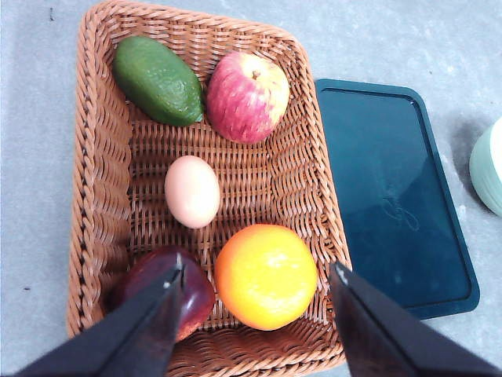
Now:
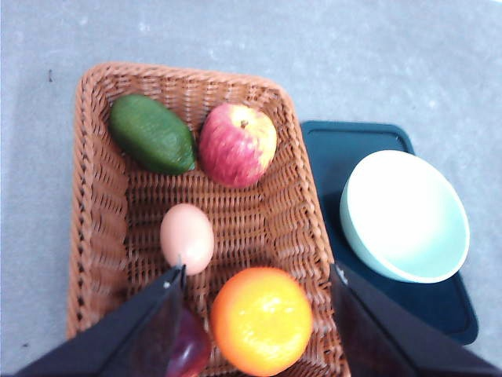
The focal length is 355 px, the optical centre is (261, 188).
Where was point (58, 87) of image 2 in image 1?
[59, 27]
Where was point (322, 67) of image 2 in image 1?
[339, 22]
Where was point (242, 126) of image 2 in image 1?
[254, 77]
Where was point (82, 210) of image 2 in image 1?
[85, 155]
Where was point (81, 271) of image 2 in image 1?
[83, 216]
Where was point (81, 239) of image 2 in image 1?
[84, 184]
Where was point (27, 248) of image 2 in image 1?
[28, 193]
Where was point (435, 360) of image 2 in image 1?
on the gripper
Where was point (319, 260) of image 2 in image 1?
[327, 220]
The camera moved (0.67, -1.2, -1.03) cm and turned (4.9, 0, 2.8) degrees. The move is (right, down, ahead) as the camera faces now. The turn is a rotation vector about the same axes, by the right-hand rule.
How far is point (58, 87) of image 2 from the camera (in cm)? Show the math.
In image 1: (59, 27)
Lens distortion: small
Without the rotation = (59, 27) rotated by (-4.9, 0, -2.8) degrees = (59, 72)
Parallax in y = 72 - 87 = -15 px
Pixels from centre = 72 - 188 = -116 px
Depth = (focal length * move down - pixels from centre * move ahead) / parallax = (355 * (-1.2) - (-116) * (-1.03)) / (-15) = (-426 - 119.48) / (-15) = -545.48 / (-15) = 36.4 cm
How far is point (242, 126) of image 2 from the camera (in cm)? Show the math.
In image 1: (254, 77)
Lens distortion: small
Without the rotation = (254, 77) rotated by (-4.9, 0, -2.8) degrees = (250, 110)
Parallax in y = 110 - 126 = -16 px
Pixels from centre = 110 - 188 = -78 px
Depth = (focal length * move down - pixels from centre * move ahead) / parallax = (355 * (-1.2) - (-78) * (-1.03)) / (-16) = (-426 - 80.34) / (-16) = -506.34 / (-16) = 31.6 cm
